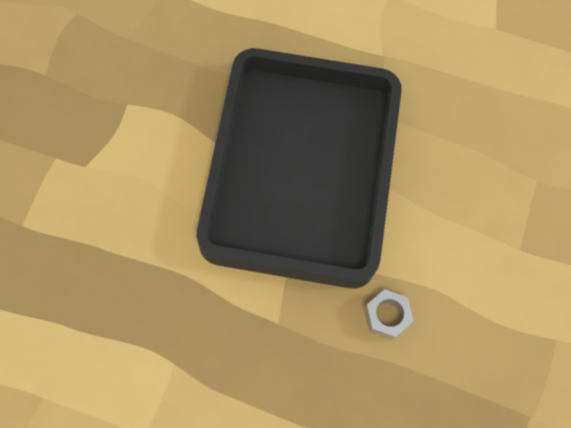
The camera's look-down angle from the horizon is 71°.
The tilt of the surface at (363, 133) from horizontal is 0°.
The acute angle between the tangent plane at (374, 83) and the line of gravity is 0°.
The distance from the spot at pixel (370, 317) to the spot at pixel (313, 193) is 6.8 cm.
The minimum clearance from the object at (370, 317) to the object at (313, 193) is 0.8 cm.
